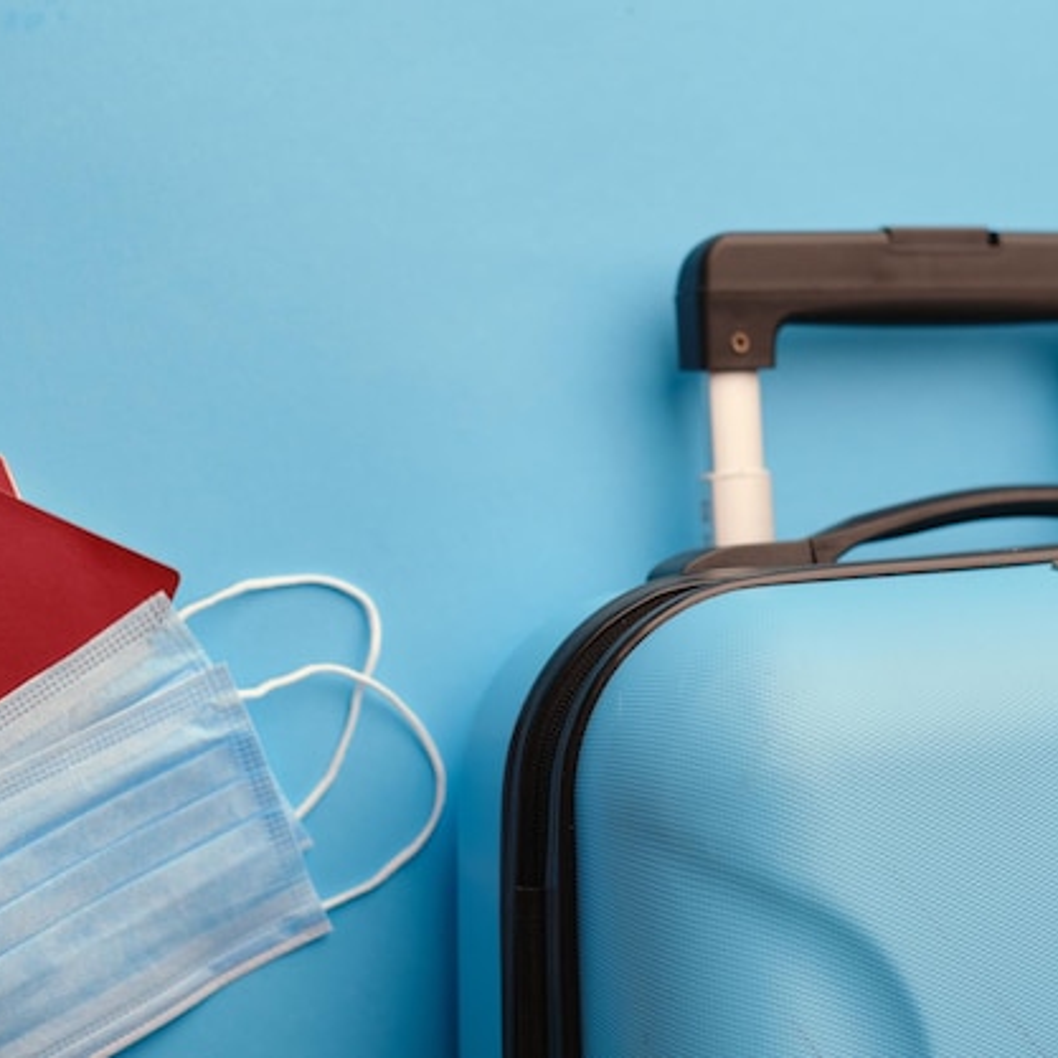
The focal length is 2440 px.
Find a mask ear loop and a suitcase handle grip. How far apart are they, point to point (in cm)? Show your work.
Mask ear loop: pixel (419, 739), depth ≈ 77.0 cm
Suitcase handle grip: pixel (919, 290), depth ≈ 78.3 cm
Difference in the image plane ≈ 21.4 cm
Depth difference = 78.3 − 77.0 = 1.3 cm
Straight-line distance = √(difference in the image plane² + depth difference²) = √(21.4² + 1.3²) = 21.4 cm
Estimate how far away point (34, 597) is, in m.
0.737
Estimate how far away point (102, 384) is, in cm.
75.2
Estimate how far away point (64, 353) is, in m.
0.749
